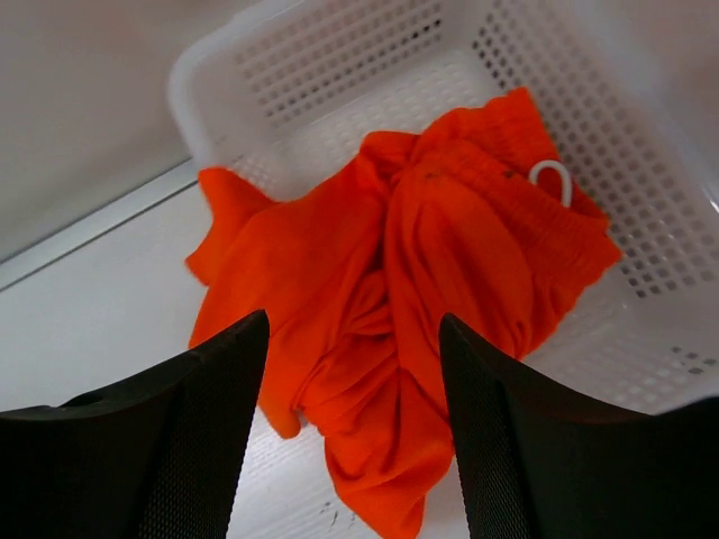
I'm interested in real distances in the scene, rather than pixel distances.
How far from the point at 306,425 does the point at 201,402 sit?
0.275 m

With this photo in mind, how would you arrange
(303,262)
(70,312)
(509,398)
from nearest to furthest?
(509,398) < (303,262) < (70,312)

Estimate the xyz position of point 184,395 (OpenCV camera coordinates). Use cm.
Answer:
(-3.5, 2.5, 8.4)

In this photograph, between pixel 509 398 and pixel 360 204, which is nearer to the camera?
pixel 509 398

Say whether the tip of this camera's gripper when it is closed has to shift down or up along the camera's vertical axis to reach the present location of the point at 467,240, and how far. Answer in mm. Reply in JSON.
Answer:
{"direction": "up", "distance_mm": 35}

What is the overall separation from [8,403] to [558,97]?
19.81 inches

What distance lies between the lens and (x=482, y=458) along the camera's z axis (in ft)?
0.299

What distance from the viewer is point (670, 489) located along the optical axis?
0.132ft

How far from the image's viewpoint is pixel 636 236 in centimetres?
31.6

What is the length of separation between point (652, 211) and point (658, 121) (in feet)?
0.203

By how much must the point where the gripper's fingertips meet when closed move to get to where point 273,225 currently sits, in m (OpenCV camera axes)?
(-0.047, -0.042, 0.096)

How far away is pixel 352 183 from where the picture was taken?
0.336 metres

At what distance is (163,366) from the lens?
97mm

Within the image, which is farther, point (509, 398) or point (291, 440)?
point (291, 440)

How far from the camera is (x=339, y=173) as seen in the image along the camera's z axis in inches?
13.56

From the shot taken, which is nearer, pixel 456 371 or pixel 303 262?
pixel 456 371

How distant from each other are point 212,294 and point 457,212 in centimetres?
15.4

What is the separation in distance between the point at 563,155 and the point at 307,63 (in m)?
0.208

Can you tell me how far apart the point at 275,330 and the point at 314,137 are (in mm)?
203

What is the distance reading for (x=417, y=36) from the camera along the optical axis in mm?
361

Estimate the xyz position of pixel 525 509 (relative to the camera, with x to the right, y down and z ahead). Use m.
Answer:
(0.025, 0.038, 0.069)

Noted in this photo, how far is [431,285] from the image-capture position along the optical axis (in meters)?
0.278

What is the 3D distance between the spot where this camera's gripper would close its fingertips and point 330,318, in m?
0.099

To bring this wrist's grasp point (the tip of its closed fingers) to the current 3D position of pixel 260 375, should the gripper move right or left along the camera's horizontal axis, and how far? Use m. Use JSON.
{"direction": "left", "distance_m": 0.029}

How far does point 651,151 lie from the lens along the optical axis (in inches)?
10.73

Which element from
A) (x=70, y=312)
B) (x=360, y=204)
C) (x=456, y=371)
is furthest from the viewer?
(x=70, y=312)

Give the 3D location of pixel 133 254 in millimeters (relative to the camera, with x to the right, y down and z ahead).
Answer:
(-205, -10, 380)
